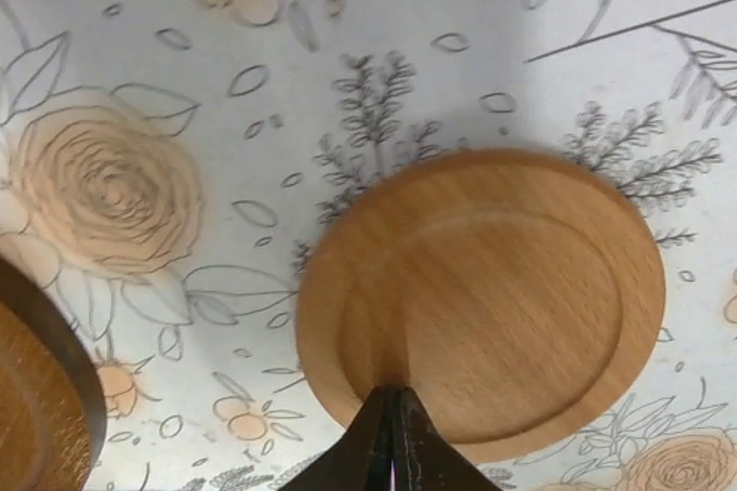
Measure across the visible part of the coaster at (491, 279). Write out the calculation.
Actual span ~ 8.8 cm
Edges: (313, 253), (652, 347)
Apparent span = sqrt((652 - 313)**2 + (347 - 253)**2) = 352 px
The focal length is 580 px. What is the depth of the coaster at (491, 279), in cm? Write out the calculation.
Depth = focal length * actual span / apparent span = 580 * 8.8 / 352 = 14.5 cm
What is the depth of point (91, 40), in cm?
10.7
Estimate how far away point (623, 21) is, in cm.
11.0
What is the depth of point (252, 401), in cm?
15.9
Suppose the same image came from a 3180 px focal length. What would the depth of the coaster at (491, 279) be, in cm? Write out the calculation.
Depth = focal length * actual span / apparent span = 3180 * 8.8 / 352 = 79.5 cm
